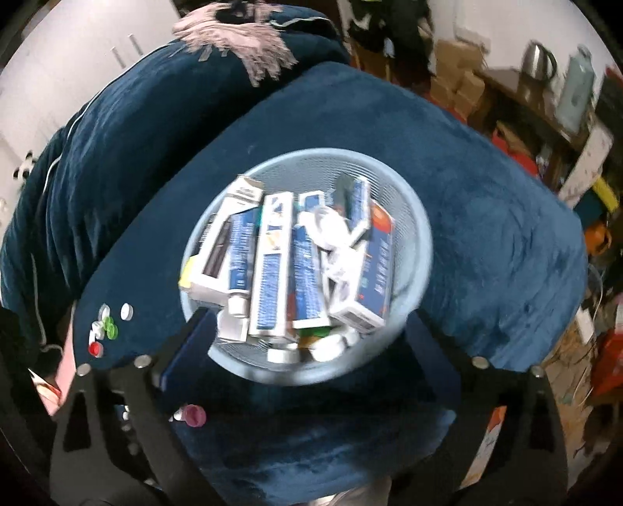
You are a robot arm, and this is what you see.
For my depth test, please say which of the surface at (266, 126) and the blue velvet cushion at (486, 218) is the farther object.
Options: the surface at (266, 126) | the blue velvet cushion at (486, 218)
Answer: the surface at (266, 126)
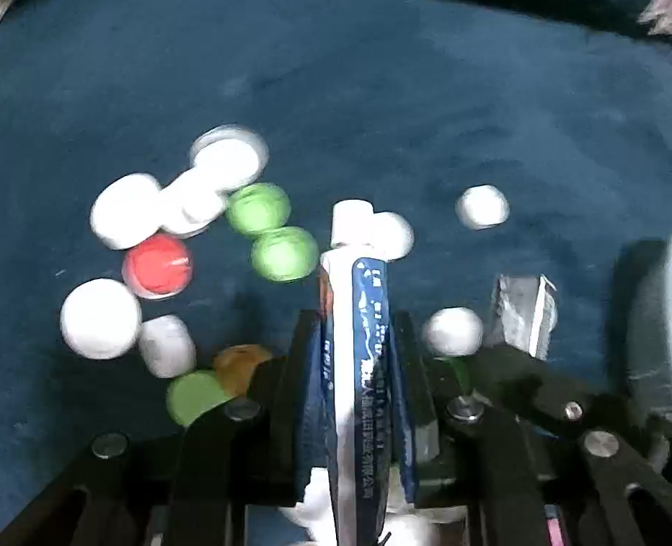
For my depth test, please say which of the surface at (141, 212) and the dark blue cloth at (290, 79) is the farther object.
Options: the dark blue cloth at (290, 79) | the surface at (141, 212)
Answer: the dark blue cloth at (290, 79)
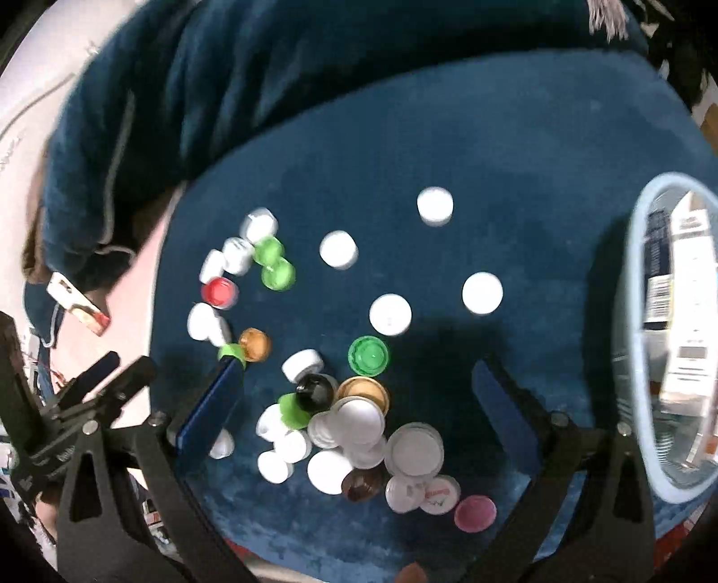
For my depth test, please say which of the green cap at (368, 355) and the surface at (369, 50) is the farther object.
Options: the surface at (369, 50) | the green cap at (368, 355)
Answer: the surface at (369, 50)
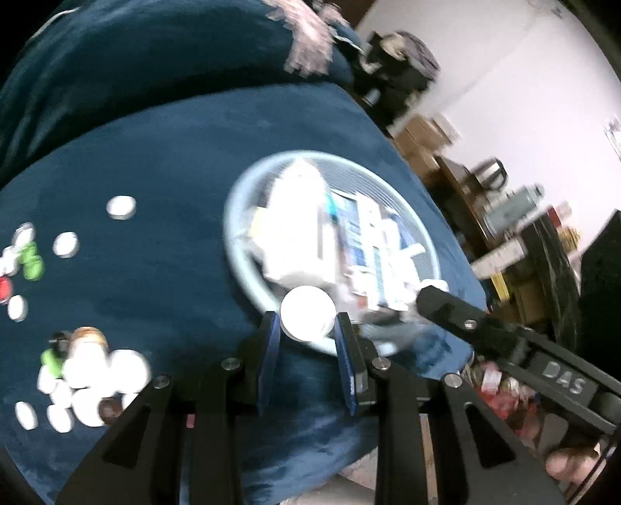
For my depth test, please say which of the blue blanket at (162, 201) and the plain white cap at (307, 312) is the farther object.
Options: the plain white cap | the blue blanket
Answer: the blue blanket
